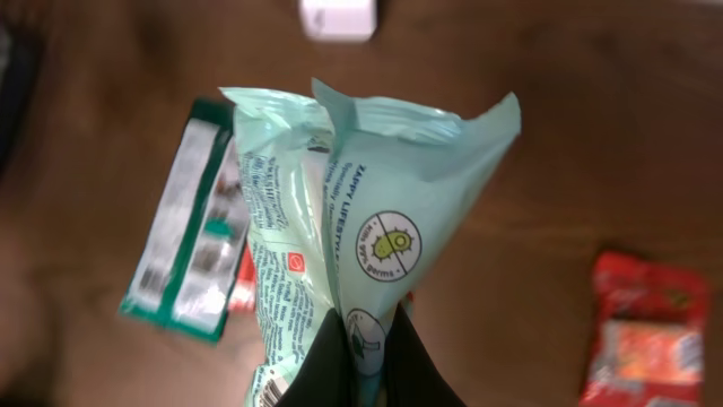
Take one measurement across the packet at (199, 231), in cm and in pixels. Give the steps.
Actual span: about 25.7 cm
Edge pixels: (168, 327), (232, 134)
Span in the image = sqrt((232 - 168)^2 + (327 - 134)^2) = 203 px
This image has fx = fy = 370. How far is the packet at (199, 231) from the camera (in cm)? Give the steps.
Distance from the camera = focal length * actual span / span in the image = 370 * 25.7 / 203 = 46.8 cm
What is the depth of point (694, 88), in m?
0.432
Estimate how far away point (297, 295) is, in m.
0.114
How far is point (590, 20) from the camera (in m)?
0.457
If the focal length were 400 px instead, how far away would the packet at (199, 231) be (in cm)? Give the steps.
Distance from the camera = focal length * actual span / span in the image = 400 * 25.7 / 203 = 50.6 cm
